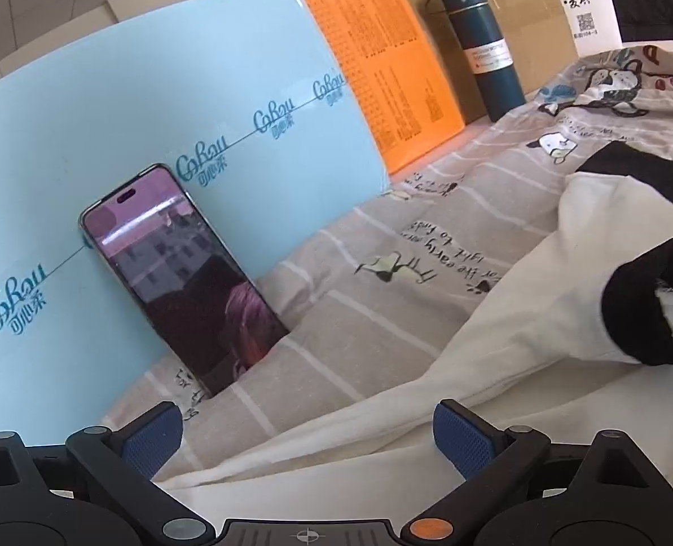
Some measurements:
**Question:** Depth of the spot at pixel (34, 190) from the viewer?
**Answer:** Approximately 222mm

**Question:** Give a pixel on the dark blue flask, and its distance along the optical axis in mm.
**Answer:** (483, 45), 516mm

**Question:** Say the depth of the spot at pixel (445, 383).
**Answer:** Approximately 189mm

